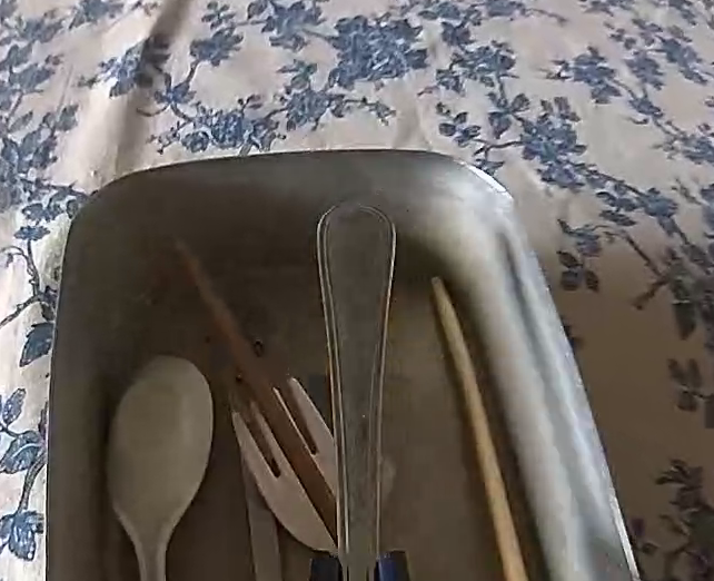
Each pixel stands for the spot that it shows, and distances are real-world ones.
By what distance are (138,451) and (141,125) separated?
16.1 cm

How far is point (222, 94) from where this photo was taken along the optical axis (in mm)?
296

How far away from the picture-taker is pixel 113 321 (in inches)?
7.49

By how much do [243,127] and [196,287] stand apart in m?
0.096

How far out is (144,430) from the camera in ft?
0.588

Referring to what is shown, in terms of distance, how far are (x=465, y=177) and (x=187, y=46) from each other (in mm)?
193

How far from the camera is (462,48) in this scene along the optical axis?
0.339 metres

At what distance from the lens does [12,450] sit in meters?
0.187

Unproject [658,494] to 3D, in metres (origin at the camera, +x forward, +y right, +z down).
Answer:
(0.196, 0.097, 0.062)

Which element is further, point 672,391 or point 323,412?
point 672,391

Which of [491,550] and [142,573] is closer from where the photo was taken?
[142,573]

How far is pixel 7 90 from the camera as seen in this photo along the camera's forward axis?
0.297 meters

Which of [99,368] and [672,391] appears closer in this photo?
[99,368]

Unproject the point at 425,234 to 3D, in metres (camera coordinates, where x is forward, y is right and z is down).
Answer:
(0.214, 0.021, -0.018)

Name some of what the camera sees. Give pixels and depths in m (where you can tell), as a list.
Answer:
- pale spoon (157, 459): 0.174 m
- clear plastic fork (354, 358)
- brown chopstick (237, 347): 0.211 m
- light chopstick (493, 489): 0.190 m
- pale fork (293, 464): 0.185 m
- grey metal tray (572, 425): 0.154 m

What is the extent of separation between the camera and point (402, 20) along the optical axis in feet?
1.151

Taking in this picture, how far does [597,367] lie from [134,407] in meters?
0.151

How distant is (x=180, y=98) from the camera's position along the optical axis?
0.295m
